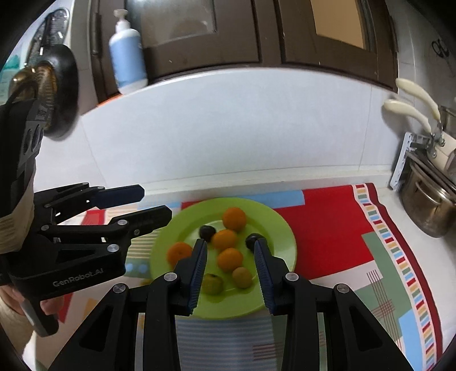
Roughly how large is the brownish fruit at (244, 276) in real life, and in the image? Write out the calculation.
True size ≈ 2.3 cm
Edges: (233, 281), (251, 274)
Size in the image = sqrt((251 - 233)^2 + (281 - 274)^2) = 19 px
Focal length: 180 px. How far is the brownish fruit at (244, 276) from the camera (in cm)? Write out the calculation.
Depth = focal length * true size / size in the image = 180 * 2.3 / 19 = 21.8 cm
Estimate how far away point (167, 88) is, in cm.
22.9
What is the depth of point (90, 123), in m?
0.245
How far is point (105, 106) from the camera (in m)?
0.230
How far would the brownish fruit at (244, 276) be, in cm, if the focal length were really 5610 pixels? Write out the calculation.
Depth = focal length * true size / size in the image = 5610 * 2.3 / 19 = 679.1 cm
